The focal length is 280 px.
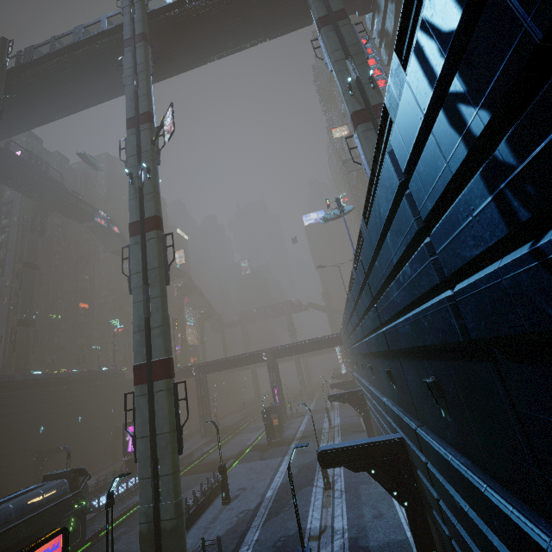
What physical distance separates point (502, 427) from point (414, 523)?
9969 millimetres

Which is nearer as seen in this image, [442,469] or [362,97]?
[442,469]

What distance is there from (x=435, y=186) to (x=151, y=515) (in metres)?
17.4

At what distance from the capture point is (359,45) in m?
18.3

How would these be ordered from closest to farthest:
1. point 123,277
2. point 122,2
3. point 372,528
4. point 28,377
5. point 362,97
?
point 372,528 → point 362,97 → point 122,2 → point 28,377 → point 123,277

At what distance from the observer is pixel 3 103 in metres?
27.1

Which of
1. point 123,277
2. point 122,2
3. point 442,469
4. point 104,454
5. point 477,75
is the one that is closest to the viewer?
point 477,75

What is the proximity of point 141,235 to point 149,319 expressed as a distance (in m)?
5.47

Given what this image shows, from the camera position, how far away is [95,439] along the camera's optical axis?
135 ft

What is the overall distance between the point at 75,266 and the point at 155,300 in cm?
5473

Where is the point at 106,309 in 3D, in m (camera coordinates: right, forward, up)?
(-42.02, 68.44, -8.23)

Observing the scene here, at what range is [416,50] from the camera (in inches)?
133

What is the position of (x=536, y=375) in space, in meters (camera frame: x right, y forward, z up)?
(2.88, 3.05, -1.10)

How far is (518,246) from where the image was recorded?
2.83 meters

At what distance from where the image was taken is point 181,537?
12.6 m

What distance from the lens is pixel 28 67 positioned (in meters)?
28.2

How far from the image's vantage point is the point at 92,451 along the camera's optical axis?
40.2 meters

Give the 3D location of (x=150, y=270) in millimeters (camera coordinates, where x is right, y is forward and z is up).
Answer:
(-7588, 16688, 339)

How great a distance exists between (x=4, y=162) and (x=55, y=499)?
41.5 meters

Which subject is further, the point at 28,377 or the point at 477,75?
the point at 28,377

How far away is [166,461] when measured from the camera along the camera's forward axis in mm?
13523

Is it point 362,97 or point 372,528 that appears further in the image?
point 362,97

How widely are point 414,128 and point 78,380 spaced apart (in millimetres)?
52124
